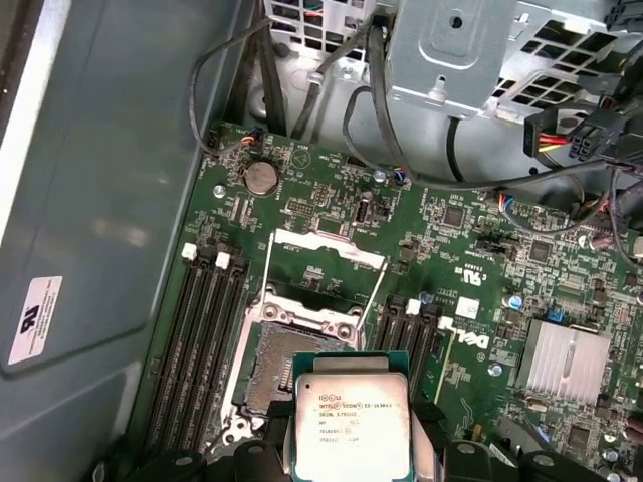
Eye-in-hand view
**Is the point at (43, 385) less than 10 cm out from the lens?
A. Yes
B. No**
B.

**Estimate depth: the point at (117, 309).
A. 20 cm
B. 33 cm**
A.

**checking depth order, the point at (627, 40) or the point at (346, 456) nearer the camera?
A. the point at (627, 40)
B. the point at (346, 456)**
B.

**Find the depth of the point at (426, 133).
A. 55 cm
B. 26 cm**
B.

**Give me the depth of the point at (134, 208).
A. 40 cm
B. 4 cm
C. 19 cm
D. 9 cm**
C.

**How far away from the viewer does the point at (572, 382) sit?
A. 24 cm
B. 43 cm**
A.

